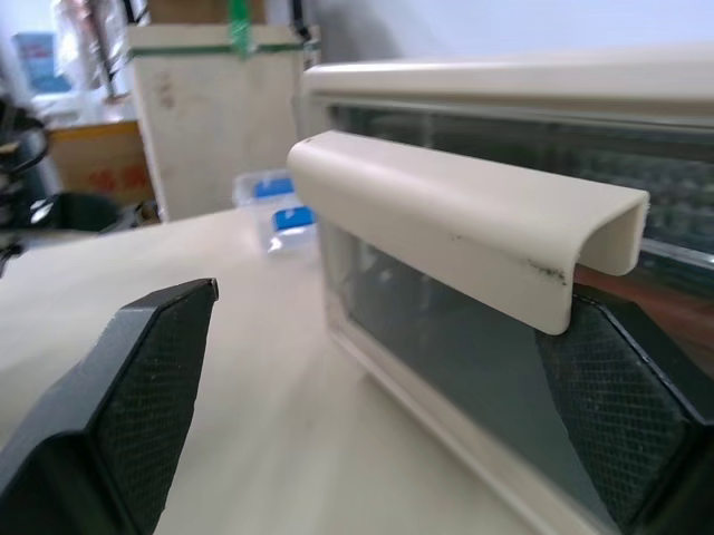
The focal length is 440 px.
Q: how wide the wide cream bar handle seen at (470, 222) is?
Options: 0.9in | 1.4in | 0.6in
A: 1.4in
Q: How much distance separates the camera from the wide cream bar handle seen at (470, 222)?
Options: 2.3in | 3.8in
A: 3.8in
